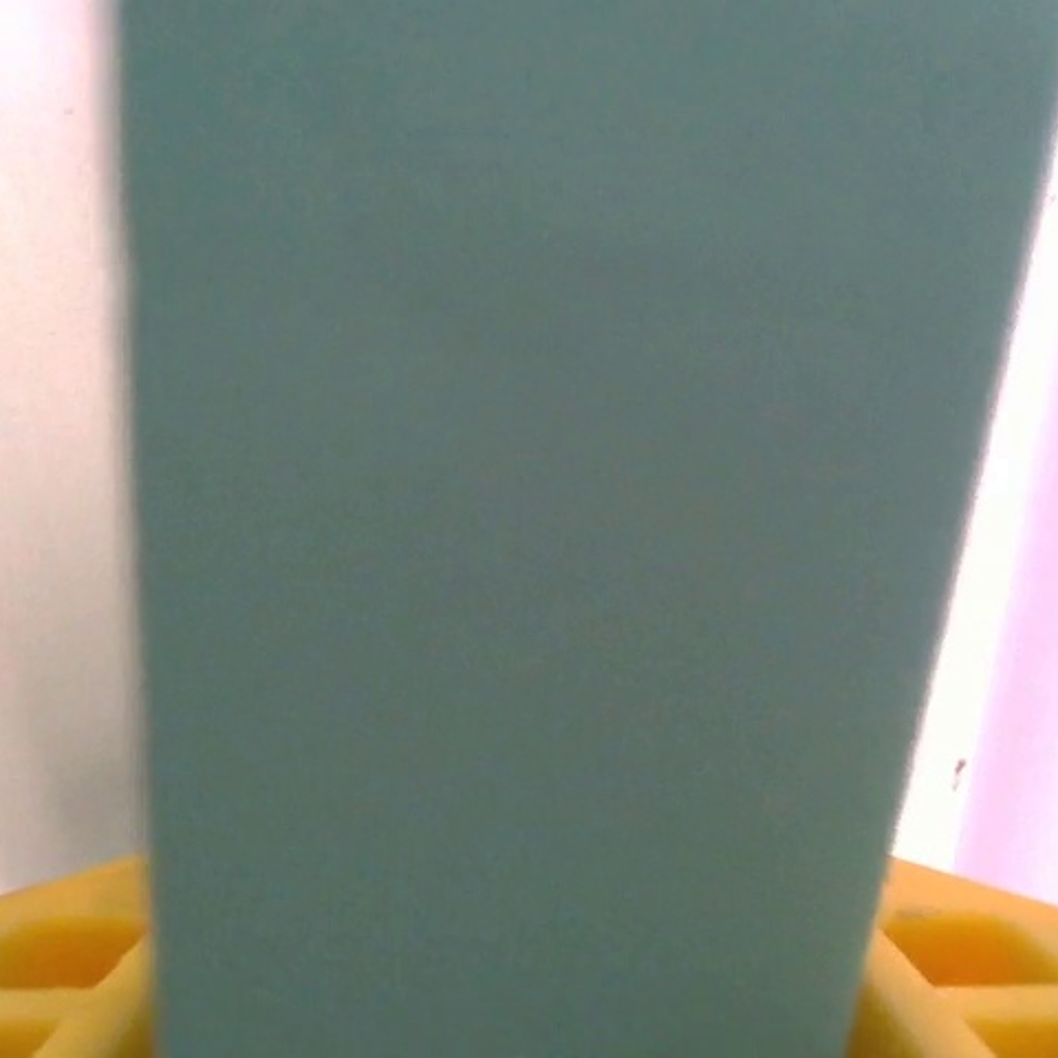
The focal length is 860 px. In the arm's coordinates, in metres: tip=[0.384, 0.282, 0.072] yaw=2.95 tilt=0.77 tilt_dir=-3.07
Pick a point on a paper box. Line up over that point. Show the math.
Paper box: pixel (558, 552)
Where the gripper would land: (271, 684)
Offset right in the picture ≈ -0.022 m (as if seen from straight overhead; perspective puts the point's pixel right of the landing spot)
Offset up in the picture ≈ 0.046 m
Picture right, in the arm's axes = (cos(yaw), sin(yaw)) = (cos(2.95), sin(2.95)) = (-0.982, 0.190)
Picture up, in the arm's axes = (-sin(yaw), cos(yaw)) = (-0.190, -0.982)
Move = offset right · picture right + offset up · picture up = -0.022 · (-0.982, 0.190) + 0.046 · (-0.190, -0.982) = (0.013, -0.049) m
Target = tip + move = (0.384, 0.282) + (0.013, -0.049) = (0.397, 0.233) m
Length of the move = √(0.013² + (-0.049)²) = 0.051 m
Already lined up (within 0.02 m)? 0.051 ≥ 0.02, so no
